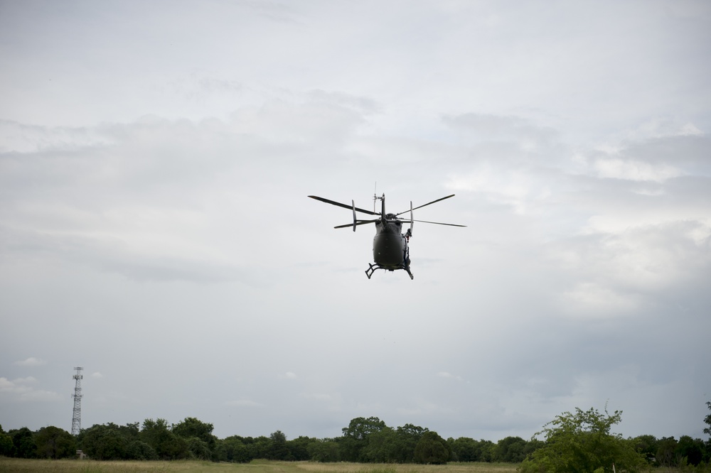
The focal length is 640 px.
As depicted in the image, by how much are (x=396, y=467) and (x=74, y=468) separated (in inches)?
1234

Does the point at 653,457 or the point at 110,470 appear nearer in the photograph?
the point at 110,470

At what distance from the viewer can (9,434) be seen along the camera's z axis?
7312 cm

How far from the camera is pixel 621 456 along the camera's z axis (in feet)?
130

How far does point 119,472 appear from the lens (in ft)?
161

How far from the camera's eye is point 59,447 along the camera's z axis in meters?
67.3

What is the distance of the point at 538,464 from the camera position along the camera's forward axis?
136ft

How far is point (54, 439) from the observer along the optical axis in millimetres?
68125

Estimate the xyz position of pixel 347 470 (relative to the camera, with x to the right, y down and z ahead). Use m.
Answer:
(-0.78, 22.37, 60.94)

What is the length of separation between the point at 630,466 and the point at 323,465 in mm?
43389

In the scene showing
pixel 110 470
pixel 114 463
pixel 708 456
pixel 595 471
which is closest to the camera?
pixel 595 471

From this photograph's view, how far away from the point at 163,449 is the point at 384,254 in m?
48.6

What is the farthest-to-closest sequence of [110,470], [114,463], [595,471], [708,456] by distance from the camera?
[708,456] → [114,463] → [110,470] → [595,471]

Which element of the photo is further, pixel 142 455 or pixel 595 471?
pixel 142 455

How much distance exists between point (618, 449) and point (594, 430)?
5.64ft

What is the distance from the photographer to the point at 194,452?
79.5 m

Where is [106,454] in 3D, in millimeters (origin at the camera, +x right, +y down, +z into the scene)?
(-25800, 22634, 66062)

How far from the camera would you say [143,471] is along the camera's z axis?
170 feet

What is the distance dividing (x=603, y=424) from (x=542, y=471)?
257 inches

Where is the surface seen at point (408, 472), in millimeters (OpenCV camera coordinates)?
(4802, 21430, 57844)

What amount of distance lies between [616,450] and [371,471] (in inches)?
921

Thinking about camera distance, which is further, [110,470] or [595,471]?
[110,470]

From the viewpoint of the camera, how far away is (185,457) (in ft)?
248
